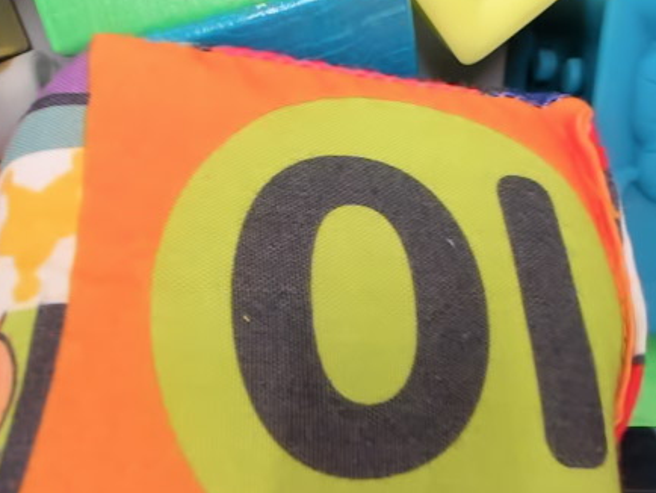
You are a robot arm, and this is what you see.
Q1. Estimate the true distance between pixel (528, 345) and pixel (269, 218). [centimeters] Answer in JSON.
A1. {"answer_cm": 3}

Q2. Calculate the distance from pixel (300, 185) to pixel (473, 440). [centimeters] Answer in JSON.
A2. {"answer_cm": 3}

Q3. Can you measure pixel (552, 452) to pixel (600, 298)? [centimeters] Answer in JSON.
A3. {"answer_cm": 2}

Q4. Distance of pixel (600, 298) from the lens? [centimeters] Answer in JSON.
A4. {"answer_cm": 9}

